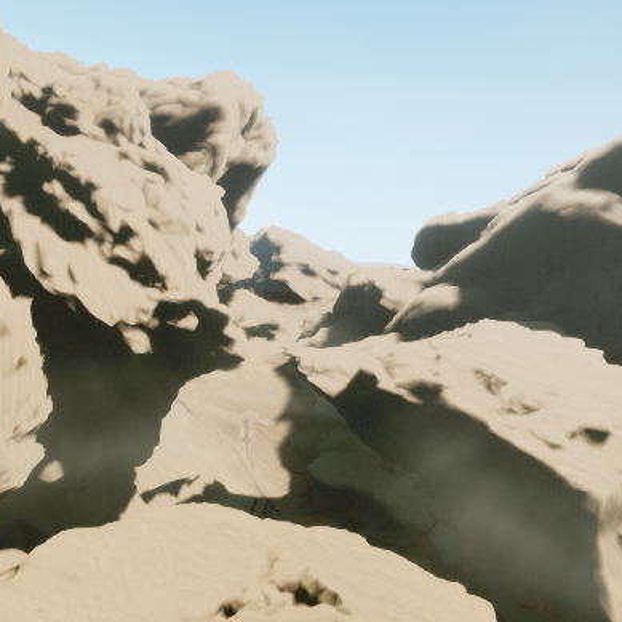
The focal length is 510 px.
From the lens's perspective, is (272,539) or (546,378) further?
(546,378)

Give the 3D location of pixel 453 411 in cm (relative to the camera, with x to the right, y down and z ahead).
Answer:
(1203, 861, 4752)

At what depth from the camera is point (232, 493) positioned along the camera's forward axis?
59.6 m

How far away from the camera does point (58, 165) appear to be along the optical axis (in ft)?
156

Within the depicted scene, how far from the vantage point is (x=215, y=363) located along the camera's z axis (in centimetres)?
4938

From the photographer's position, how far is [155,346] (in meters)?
44.8

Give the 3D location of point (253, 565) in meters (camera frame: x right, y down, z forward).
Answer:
(-2.85, 11.77, 24.52)

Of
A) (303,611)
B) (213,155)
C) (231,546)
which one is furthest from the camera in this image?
(213,155)

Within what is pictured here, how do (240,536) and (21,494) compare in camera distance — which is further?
(21,494)

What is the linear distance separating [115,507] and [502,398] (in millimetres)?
35762

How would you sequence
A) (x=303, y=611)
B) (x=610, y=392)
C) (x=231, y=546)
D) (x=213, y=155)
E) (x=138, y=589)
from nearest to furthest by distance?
1. (x=303, y=611)
2. (x=138, y=589)
3. (x=231, y=546)
4. (x=610, y=392)
5. (x=213, y=155)

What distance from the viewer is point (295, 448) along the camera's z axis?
69.9 meters

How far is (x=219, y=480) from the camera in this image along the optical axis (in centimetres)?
5980

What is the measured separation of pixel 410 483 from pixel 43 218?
45901 mm

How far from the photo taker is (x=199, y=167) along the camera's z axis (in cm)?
6982

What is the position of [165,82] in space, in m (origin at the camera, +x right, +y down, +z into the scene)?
(-22.33, -35.01, 73.74)

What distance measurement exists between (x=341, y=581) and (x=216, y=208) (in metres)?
47.3

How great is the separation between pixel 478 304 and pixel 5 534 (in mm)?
62293

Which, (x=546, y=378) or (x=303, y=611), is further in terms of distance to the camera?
(x=546, y=378)

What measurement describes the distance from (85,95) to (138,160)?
11.1 metres

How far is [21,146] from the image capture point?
48.6 m

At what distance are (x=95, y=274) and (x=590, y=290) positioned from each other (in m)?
60.1

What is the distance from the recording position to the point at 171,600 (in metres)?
22.6
